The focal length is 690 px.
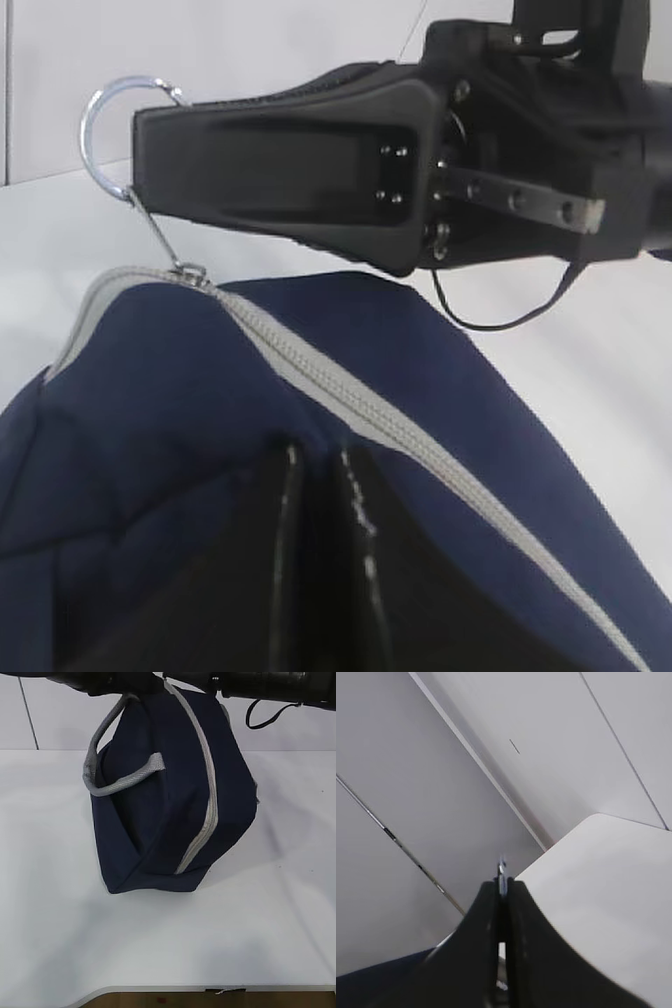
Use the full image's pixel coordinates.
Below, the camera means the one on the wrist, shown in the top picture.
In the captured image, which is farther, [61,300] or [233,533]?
[61,300]

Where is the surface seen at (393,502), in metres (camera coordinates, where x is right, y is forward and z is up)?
(0.008, 0.096, -0.023)

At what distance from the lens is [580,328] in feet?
2.089

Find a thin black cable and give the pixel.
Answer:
(543, 309)

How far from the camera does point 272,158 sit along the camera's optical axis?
19.5 centimetres

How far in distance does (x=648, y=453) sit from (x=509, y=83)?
0.451m

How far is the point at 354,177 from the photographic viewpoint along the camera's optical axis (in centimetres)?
20.5

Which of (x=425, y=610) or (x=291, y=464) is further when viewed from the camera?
(x=291, y=464)

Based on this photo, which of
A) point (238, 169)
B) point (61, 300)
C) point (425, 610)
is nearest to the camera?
point (425, 610)

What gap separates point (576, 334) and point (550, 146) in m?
0.469

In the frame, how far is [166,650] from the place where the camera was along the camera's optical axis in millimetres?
63

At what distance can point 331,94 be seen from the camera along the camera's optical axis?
192 mm

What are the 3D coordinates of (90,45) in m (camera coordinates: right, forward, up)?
(-0.160, 0.439, 0.189)

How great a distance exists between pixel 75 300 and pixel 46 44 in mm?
162

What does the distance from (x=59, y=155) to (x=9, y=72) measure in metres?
0.088

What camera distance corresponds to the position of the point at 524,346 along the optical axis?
1.951 feet

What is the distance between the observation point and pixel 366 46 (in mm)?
638

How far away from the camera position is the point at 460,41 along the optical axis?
20.3 centimetres
